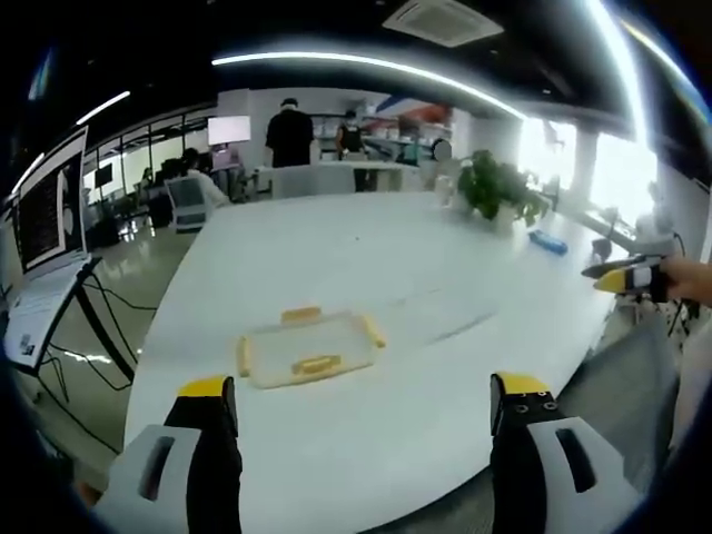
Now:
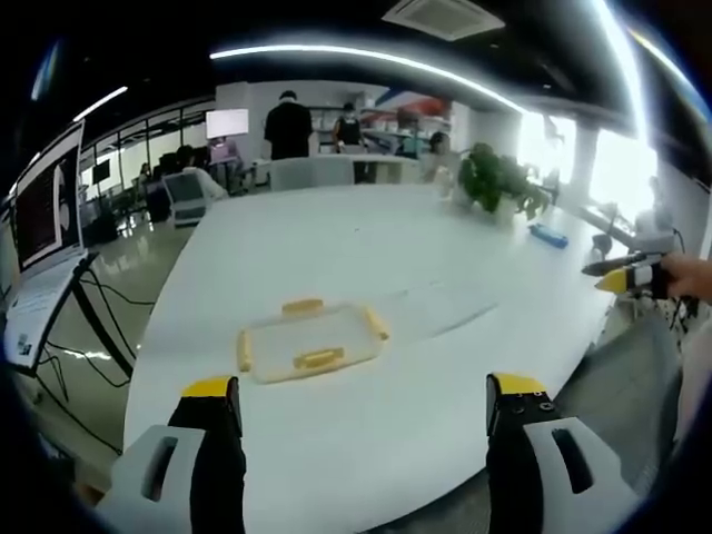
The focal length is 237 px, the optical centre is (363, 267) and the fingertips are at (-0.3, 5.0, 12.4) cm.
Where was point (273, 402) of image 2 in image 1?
[271, 406]
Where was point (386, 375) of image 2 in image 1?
[383, 382]
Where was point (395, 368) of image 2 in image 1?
[391, 375]
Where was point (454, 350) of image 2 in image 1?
[452, 357]
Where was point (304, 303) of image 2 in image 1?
[303, 310]
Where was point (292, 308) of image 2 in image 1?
[290, 316]
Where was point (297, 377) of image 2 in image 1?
[295, 383]
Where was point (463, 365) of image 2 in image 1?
[462, 371]
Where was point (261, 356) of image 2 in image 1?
[260, 362]
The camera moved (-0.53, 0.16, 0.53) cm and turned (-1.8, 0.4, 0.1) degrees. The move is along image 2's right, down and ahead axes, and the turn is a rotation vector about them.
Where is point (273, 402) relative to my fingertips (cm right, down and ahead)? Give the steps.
Match in image 1: (271, 406)
Lens distortion: too large to triangulate
Depth ≈ 22.2 cm
Right of the camera ≈ -10.2 cm
Down from the camera ≈ 15.2 cm
From the fingertips = (right, down, depth) - fingertips = (-10.2, 15.2, 22.2) - (-0.3, 5.0, 12.4) = (-9.9, 10.2, 9.8) cm
Is that point where the fingertips would close? no
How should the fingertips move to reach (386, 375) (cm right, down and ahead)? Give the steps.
Match in image 1: (383, 382)
Lens distortion: small
Without the rotation = (383, 382) rotated by (1.8, -0.4, -0.1) degrees = (381, 373)
Parallax in x = 381 - 386 = -5 px, too small to triangulate
Depth ≈ 26.6 cm
Right of the camera ≈ 2.8 cm
Down from the camera ≈ 13.1 cm
From the fingertips = (right, down, depth) - fingertips = (2.8, 13.1, 26.6) - (-0.3, 5.0, 12.4) = (3.1, 8.1, 14.2) cm
Is that point where the fingertips would close? no
